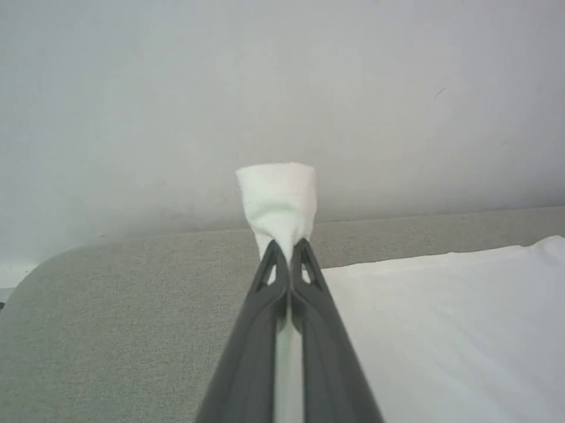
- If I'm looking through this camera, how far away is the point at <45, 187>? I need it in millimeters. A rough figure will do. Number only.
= 458
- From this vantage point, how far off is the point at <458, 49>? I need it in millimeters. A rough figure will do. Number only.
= 294
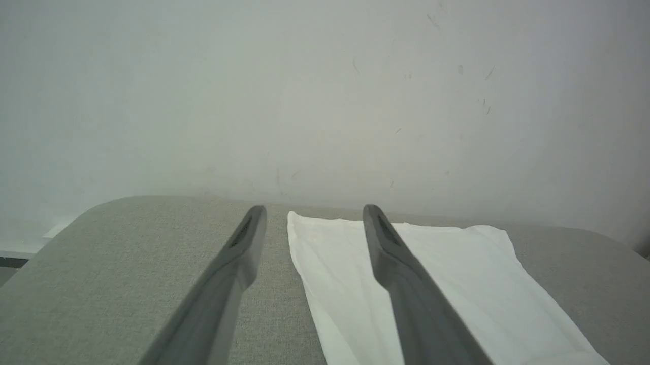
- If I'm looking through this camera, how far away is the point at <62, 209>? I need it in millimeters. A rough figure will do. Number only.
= 561
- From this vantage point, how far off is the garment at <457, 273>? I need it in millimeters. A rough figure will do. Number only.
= 307
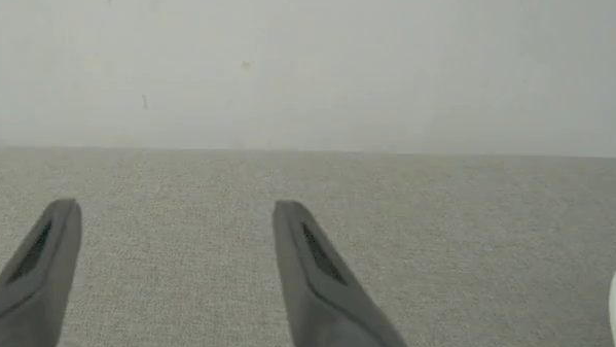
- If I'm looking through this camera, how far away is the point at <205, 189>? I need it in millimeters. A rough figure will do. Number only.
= 399
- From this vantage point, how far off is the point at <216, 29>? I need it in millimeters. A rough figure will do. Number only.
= 560
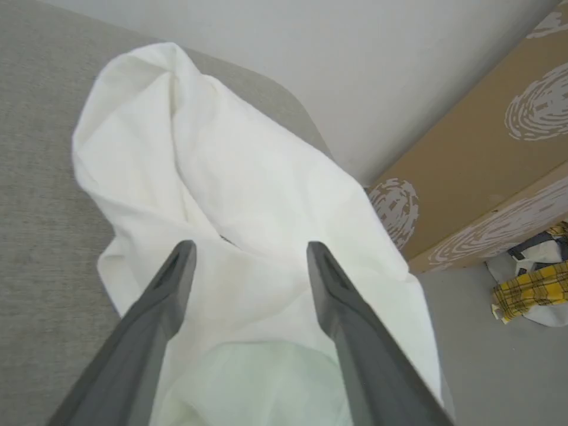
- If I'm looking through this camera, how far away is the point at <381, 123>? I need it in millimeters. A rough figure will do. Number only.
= 744
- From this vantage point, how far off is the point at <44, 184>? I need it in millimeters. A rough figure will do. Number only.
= 150
